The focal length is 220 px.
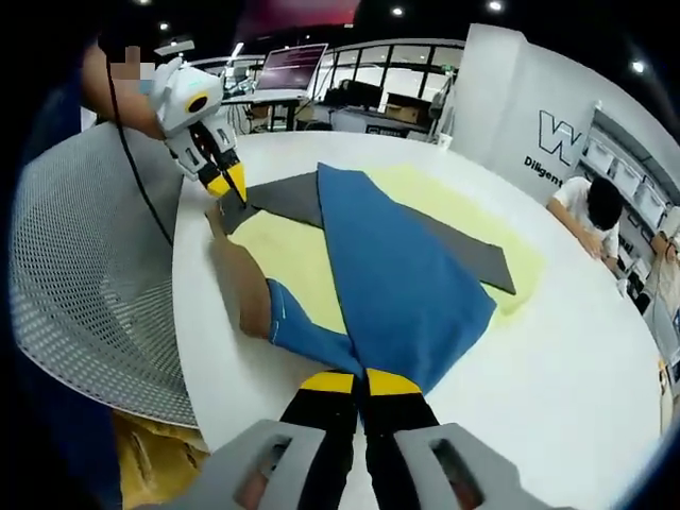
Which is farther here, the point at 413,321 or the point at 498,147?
the point at 498,147

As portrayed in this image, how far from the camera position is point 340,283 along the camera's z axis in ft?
0.594

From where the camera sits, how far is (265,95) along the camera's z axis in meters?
0.569

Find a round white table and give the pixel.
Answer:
(595, 383)

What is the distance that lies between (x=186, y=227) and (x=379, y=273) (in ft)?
0.728

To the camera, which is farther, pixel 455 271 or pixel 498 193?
pixel 498 193

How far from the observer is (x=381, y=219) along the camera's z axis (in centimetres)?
26.7

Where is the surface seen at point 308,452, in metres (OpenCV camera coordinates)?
(-0.011, 0.050, 0.043)

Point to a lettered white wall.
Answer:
[531, 117]

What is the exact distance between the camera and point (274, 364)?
12.5 centimetres

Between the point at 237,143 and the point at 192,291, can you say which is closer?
the point at 192,291

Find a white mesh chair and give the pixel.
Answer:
(85, 266)

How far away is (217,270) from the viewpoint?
17.2 centimetres

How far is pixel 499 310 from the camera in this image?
19.0 centimetres

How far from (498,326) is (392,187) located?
280 mm

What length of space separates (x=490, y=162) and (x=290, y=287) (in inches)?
107.12

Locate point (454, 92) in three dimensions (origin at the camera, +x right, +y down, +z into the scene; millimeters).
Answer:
(1182, -1981, 1816)

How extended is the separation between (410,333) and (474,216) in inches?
11.98

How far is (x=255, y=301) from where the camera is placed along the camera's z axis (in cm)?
12.9

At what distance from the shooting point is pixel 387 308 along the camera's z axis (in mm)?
168
